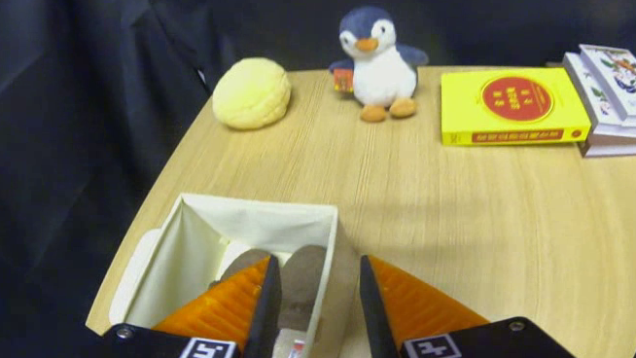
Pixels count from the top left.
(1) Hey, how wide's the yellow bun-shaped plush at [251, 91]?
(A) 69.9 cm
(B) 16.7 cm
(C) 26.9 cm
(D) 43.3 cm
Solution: B
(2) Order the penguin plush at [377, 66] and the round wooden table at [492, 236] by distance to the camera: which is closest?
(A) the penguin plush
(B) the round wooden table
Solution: B
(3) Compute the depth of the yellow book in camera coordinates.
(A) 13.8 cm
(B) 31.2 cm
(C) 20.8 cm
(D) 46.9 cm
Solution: D
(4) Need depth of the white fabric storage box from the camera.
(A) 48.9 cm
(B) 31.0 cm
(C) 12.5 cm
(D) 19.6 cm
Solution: B
